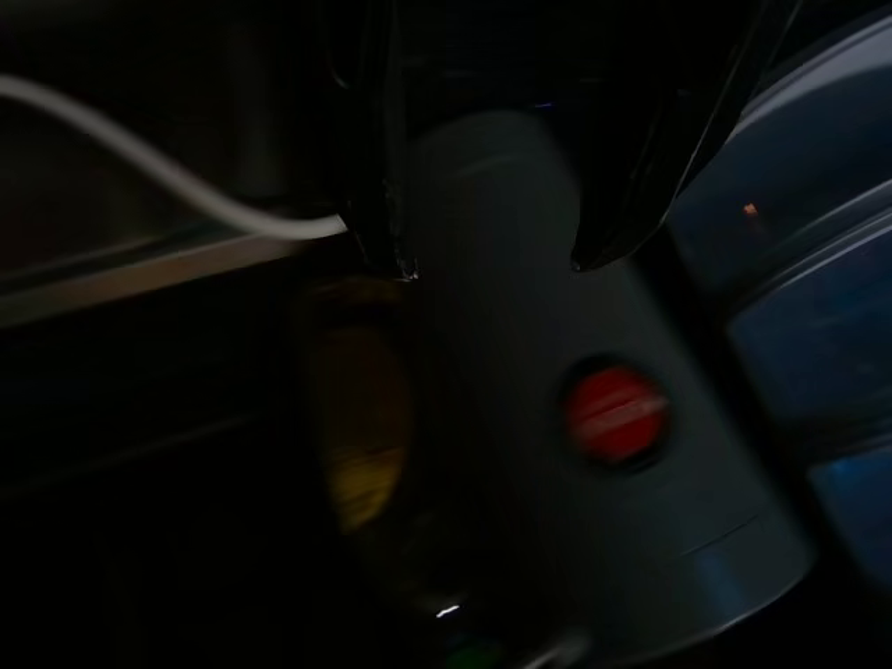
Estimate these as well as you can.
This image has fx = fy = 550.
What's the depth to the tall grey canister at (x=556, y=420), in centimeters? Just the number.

21.5

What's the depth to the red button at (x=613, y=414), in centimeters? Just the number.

21.2

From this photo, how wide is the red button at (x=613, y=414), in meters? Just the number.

0.043

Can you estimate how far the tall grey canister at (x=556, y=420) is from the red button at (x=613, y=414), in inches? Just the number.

0.9

